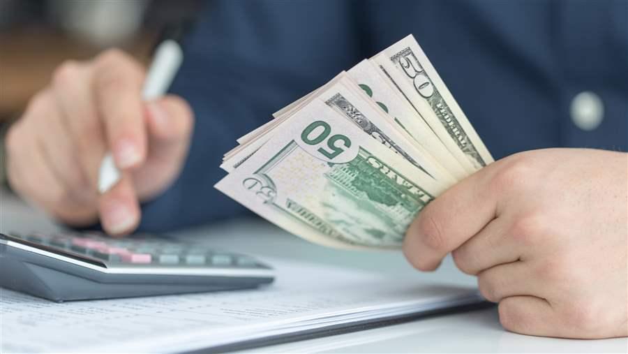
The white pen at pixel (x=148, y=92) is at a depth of 0.66m.
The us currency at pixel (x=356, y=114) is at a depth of 0.44m.
